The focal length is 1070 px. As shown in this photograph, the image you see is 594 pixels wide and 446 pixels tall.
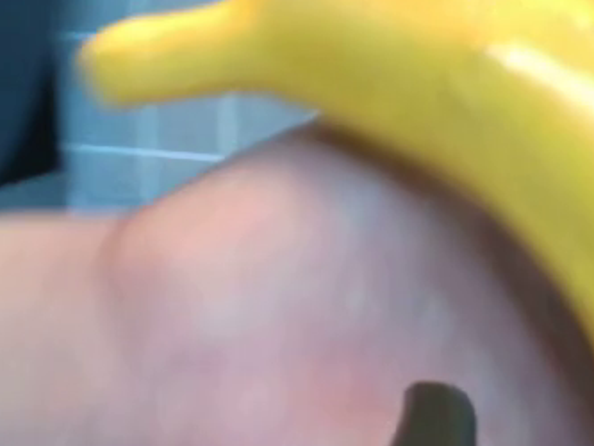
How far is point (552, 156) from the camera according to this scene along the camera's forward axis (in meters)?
0.120

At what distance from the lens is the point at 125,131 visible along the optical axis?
51.6 cm

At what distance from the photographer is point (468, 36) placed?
124 millimetres

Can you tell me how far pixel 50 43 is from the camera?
0.530 m

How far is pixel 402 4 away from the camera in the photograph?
0.129m

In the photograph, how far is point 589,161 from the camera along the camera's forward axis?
0.385 feet

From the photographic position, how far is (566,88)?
0.119 metres

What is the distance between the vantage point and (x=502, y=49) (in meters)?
0.122
